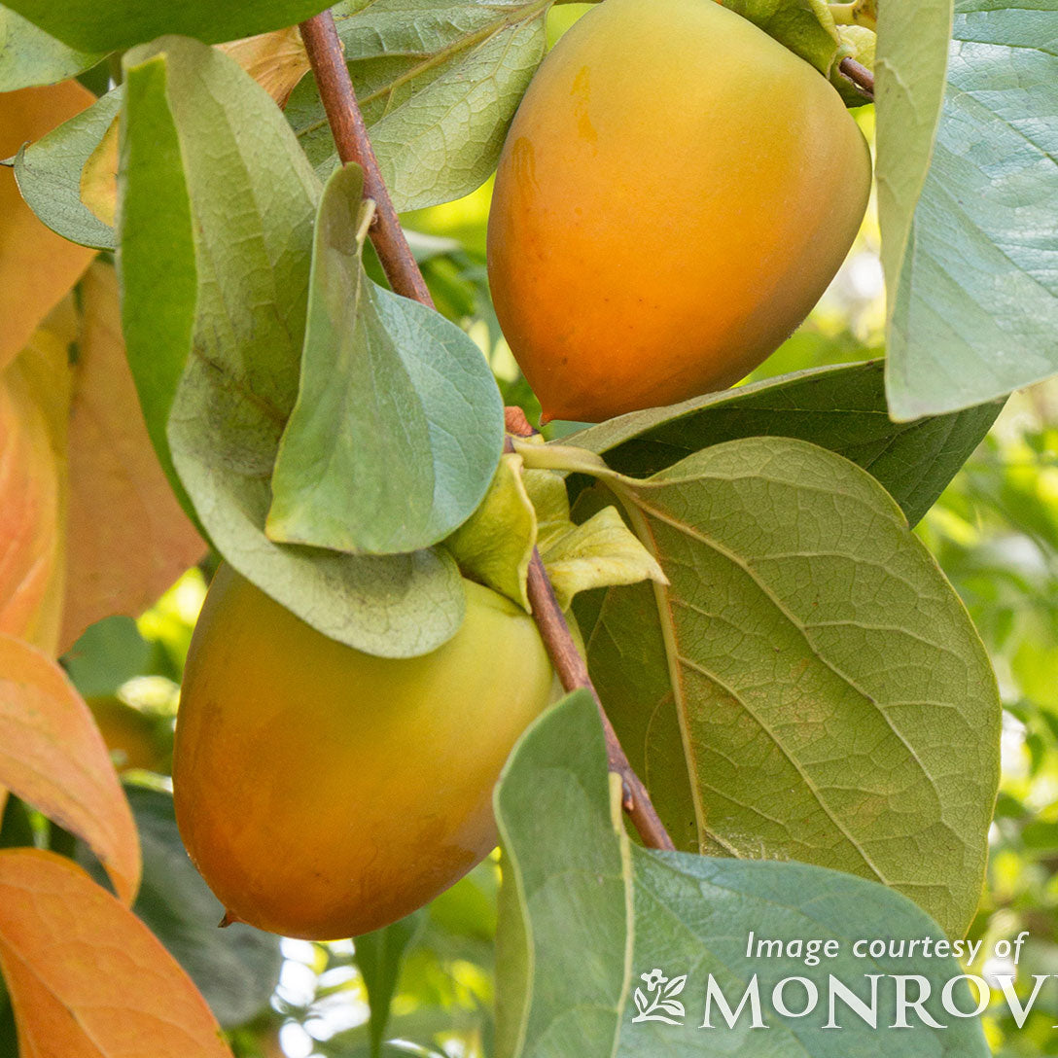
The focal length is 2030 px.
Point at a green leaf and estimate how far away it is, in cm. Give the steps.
Location: (240, 336)
Opposite edges: (147, 48), (343, 640)
Size in pixels = √((343 - 147)² + (640 - 48)²) = 624 px
Physical size ≈ 9.6 cm
Depth = focal length × physical size / size in pixels = 2030 × 9.6 / 624 = 31.2 cm
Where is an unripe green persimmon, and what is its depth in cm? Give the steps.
Location: (666, 205)
Opposite edges: (568, 415), (751, 26)
Size in pixels = √((751 - 568)² + (415 - 26)²) = 430 px
Physical size ≈ 7.6 cm
Depth = focal length × physical size / size in pixels = 2030 × 7.6 / 430 = 35.9 cm
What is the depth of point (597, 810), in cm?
32.4
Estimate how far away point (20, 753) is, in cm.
37.2
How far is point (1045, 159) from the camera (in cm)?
34.8
